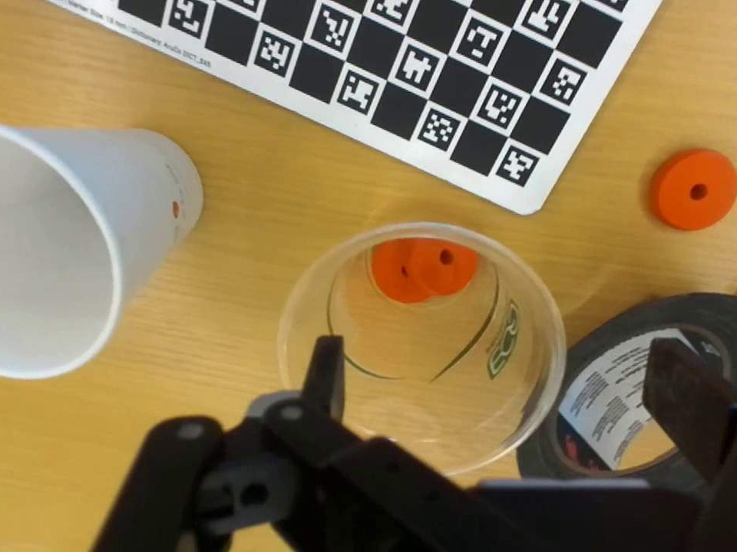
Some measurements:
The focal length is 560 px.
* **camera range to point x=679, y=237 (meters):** 0.271
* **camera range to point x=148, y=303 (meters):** 0.313
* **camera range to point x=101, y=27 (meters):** 0.261
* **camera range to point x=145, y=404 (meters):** 0.339
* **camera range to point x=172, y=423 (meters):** 0.109
